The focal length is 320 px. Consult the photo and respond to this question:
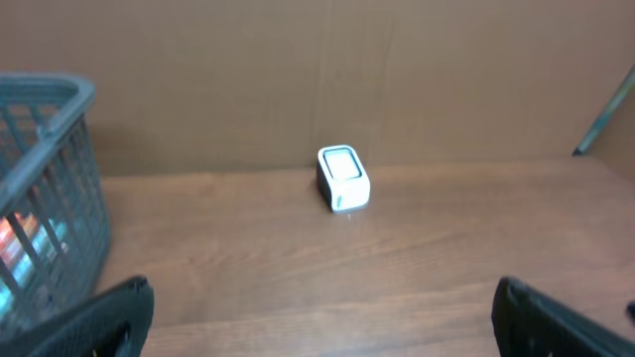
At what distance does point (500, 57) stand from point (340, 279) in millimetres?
605

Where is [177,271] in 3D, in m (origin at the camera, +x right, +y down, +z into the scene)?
(-0.237, 0.154, 0.539)

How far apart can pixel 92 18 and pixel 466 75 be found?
752 mm

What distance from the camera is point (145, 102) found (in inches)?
25.59

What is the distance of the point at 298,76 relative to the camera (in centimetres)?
67.0

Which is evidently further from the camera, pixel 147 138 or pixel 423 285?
pixel 147 138

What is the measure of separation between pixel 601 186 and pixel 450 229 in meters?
0.52

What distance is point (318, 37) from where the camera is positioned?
627mm

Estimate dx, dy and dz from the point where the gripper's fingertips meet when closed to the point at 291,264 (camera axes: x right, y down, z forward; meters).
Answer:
(-0.047, 0.116, 0.475)

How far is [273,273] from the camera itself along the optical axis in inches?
21.72

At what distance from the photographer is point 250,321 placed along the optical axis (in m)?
0.48

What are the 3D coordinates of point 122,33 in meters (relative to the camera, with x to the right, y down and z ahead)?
(-0.348, -0.261, 0.567)

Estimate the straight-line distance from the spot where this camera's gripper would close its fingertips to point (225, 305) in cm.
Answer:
45.5

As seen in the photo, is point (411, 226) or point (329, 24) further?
point (411, 226)

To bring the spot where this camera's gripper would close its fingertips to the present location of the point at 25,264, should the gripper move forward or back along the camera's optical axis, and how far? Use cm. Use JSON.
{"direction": "forward", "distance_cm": 21.2}

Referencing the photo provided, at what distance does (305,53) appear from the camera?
64.2 cm

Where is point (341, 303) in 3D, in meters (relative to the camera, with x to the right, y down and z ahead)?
(0.037, 0.199, 0.517)

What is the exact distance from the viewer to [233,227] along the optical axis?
0.63 meters

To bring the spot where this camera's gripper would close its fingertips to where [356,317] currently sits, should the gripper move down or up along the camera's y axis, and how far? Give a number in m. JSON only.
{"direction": "down", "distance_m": 0.181}

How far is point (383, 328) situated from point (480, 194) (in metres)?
0.45

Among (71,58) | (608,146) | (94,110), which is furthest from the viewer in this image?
(608,146)

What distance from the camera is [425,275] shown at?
0.58m

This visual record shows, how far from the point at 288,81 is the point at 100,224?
1.401 feet

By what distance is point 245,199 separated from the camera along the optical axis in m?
0.69

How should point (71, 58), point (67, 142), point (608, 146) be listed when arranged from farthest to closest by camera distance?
point (608, 146) → point (71, 58) → point (67, 142)

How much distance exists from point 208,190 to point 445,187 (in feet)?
1.83

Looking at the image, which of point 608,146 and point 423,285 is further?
point 608,146
